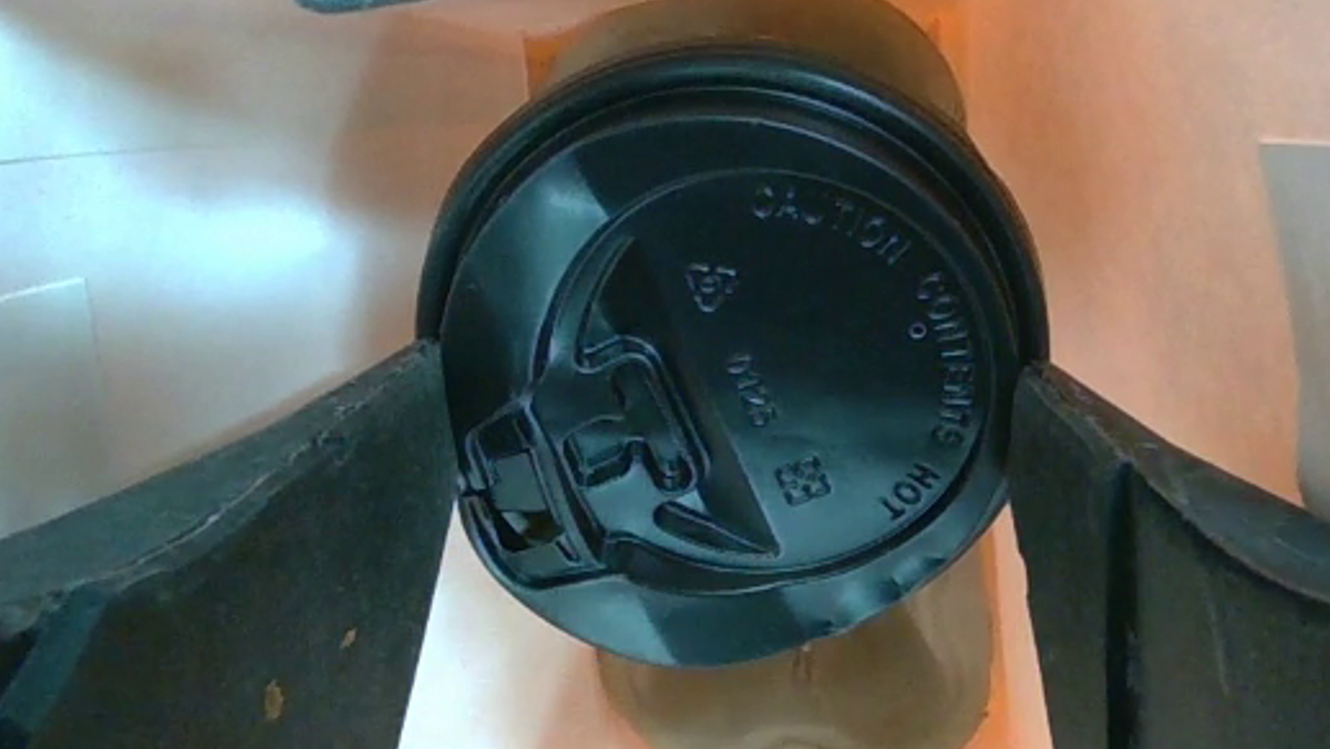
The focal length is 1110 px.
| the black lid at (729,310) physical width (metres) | 0.076 |
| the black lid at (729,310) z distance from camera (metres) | 0.139 |
